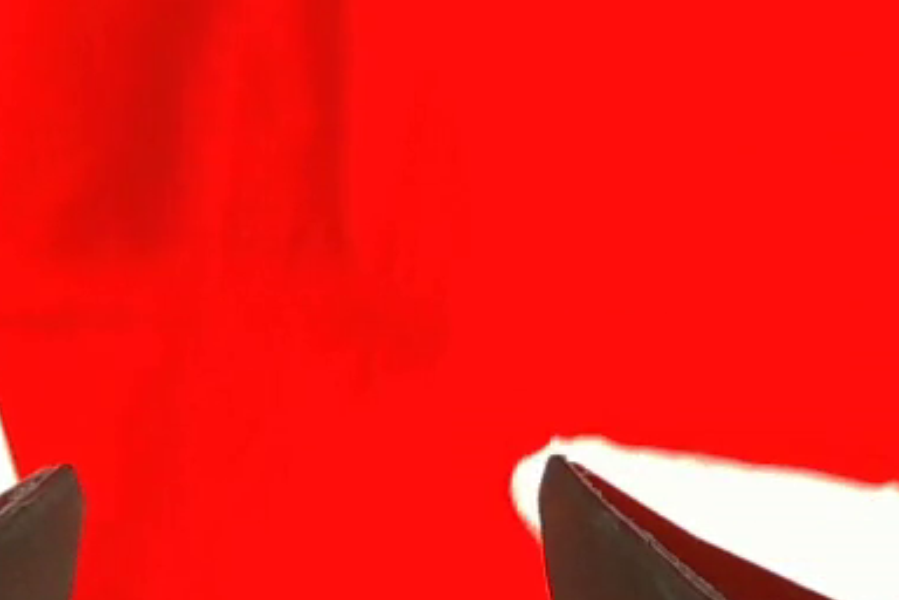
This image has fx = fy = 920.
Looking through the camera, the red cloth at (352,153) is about 25.5 centimetres away.
